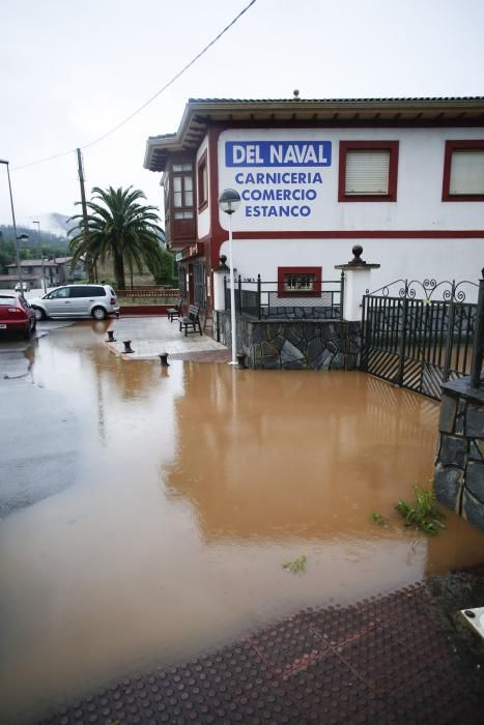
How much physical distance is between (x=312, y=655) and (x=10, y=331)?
15689mm

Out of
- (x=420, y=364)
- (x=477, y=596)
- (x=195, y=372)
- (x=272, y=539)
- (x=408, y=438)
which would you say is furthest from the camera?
(x=195, y=372)

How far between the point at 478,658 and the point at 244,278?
1205cm

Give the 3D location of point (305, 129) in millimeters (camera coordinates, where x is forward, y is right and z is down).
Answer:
(13148, 1764, -6492)

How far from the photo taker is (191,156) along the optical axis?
54.5 ft

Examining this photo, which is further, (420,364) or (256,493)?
(420,364)

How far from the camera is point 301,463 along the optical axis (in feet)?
16.7

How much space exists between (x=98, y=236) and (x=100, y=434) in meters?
24.7

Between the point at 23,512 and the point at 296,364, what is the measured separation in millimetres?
6724

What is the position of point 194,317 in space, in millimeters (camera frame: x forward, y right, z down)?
(15703, -1589, -1502)

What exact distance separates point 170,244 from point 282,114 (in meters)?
6.93

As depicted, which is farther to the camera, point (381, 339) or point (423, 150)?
point (423, 150)

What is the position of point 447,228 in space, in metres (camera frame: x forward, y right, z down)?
(13.70, 5.96, -3.90)

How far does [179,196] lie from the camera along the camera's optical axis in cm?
1703

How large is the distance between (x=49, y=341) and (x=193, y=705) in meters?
14.7

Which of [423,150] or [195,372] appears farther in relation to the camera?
[423,150]

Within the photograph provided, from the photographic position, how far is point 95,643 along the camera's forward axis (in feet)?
8.83

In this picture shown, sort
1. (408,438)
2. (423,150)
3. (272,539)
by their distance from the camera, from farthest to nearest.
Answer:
(423,150) > (408,438) > (272,539)

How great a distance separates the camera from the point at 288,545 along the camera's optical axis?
11.9 feet

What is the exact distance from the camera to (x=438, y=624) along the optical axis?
9.14 feet

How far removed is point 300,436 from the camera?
19.5 feet

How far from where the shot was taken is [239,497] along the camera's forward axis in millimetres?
4367

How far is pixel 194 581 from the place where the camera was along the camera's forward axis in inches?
126
